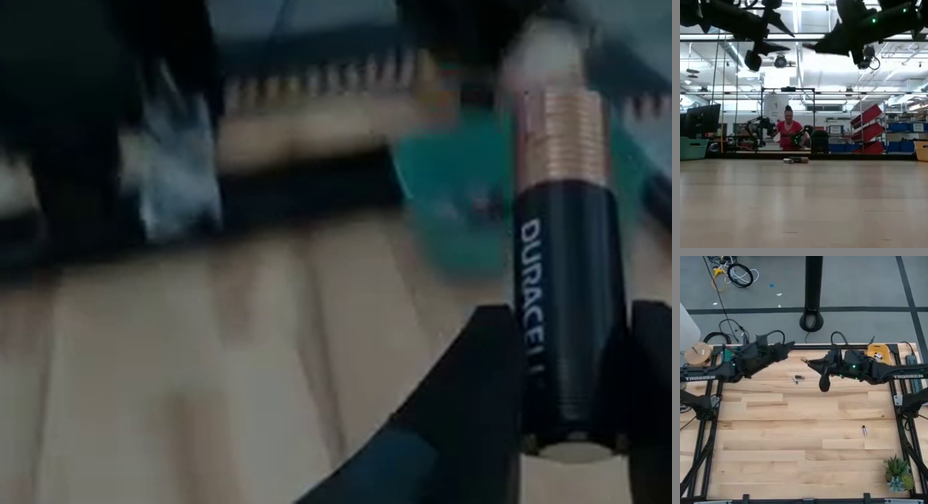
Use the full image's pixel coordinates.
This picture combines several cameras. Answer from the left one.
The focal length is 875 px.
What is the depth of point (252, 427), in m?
0.442
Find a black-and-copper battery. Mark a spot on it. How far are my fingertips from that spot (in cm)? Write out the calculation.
Where the fingertips would meet: at (552, 342), depth: about 10.9 cm
Black-and-copper battery: at (571, 266), depth: about 10.3 cm
Forward = object depth - fingertip depth = 10.3 - 10.9 = -0.6 cm
Right of the fingertips: about 0.2 cm
Down from the fingertips: about -1.0 cm
Straight-line distance = sqrt(forward^2 + right^2 + down^2) = sqrt((-0.6)^2 + 0.2^2 + (-1.0)^2) = 1.2 cm
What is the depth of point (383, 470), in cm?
6.6
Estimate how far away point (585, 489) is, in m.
0.403
